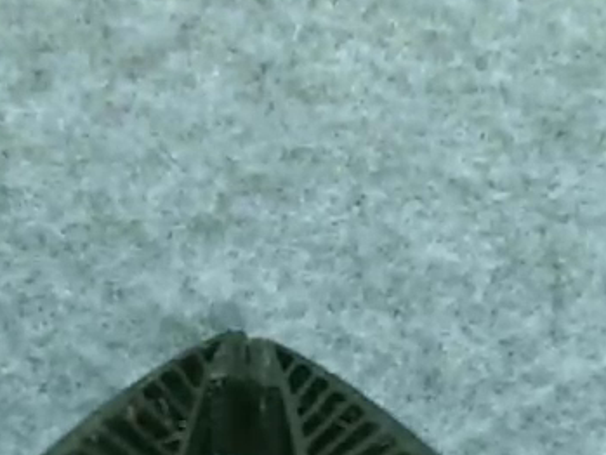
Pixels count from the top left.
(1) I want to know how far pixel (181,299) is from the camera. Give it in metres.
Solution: 0.143 metres.
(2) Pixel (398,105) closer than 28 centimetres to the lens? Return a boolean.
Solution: True
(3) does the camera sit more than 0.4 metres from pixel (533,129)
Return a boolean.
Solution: False
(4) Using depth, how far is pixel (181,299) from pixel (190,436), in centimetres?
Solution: 4.4 centimetres.
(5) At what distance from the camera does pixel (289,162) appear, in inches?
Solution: 5.9 inches.
